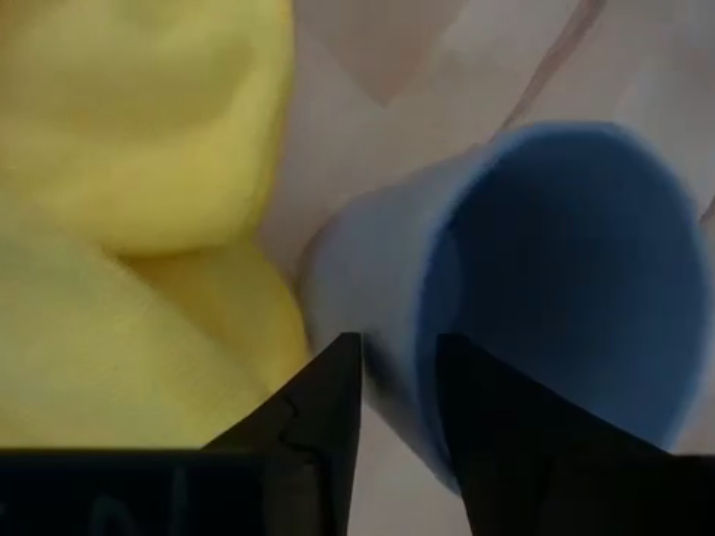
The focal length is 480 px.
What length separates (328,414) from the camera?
6.6 centimetres

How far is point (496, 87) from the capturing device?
0.705ft

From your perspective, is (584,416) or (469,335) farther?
(469,335)

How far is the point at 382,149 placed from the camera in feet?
0.65

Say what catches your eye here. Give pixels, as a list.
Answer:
- cloth (70, 224)

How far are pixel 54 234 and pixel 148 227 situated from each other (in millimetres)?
25

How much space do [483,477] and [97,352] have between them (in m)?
0.09

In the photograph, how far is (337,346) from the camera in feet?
0.31

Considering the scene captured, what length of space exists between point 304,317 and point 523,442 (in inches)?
4.40

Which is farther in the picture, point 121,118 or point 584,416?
point 121,118

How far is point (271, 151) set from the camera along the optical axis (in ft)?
0.46

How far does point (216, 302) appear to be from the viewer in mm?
151

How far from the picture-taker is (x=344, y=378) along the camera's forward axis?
0.08 metres

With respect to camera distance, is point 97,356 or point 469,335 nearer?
point 97,356

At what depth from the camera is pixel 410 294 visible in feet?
0.28

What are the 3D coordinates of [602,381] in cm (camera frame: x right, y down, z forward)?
(6.6, 3.1, 13.0)

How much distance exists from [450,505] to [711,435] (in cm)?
18.8

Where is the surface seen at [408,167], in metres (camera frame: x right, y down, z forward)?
(0.021, -0.042, 0.203)
